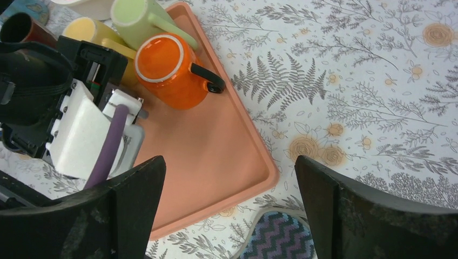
distance from fingertips to the orange mug @ (172, 75) (cm) ... 18.6
the tray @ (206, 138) horizontal side vs hand ... left
the black handle @ (216, 84) left-right offset from the gripper axis (cm; count right as positive) ... -2.0
gap fingertips the yellow mug @ (88, 29) (cm) ... 30.2
